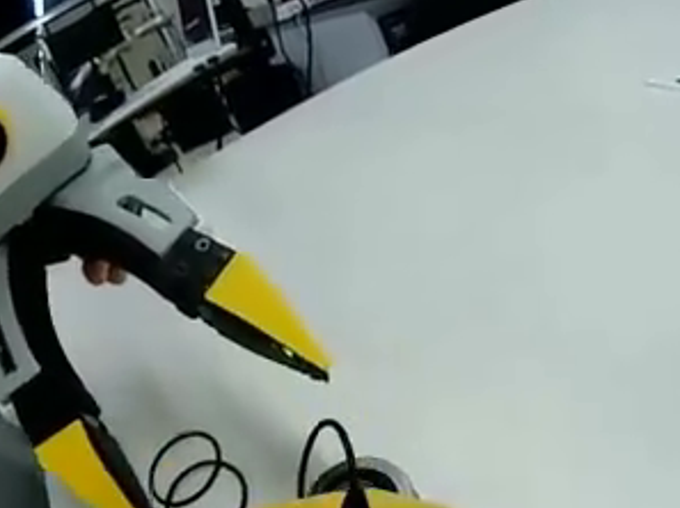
Check whether the distance from the camera to point (504, 110) exceeds 0.2 meters. Yes or no? Yes
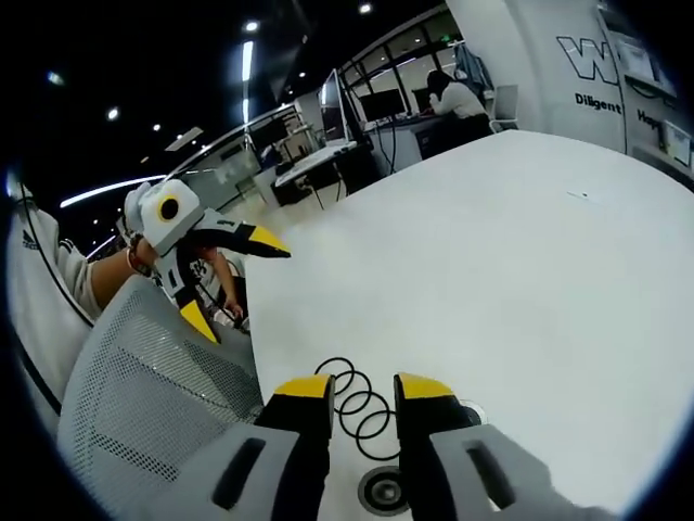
Check whether the distance from the camera to point (359, 270) exceeds 0.18 meters. Yes or no? Yes
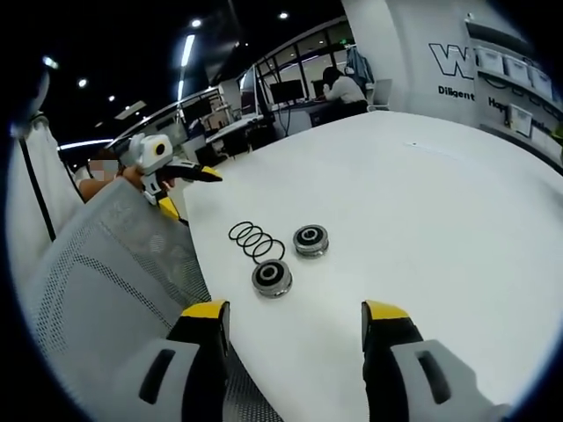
Check whether the distance from the camera to point (169, 142) exceeds 0.2 meters. Yes or no? Yes
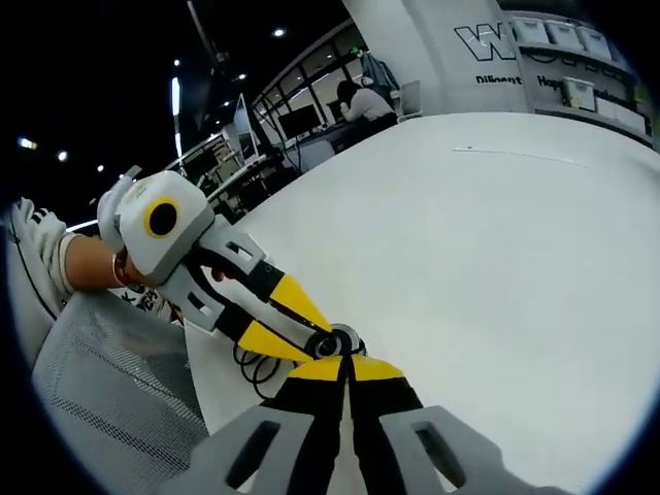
Check whether the distance from the camera to point (403, 250) exceeds 0.3 meters. Yes or no? No
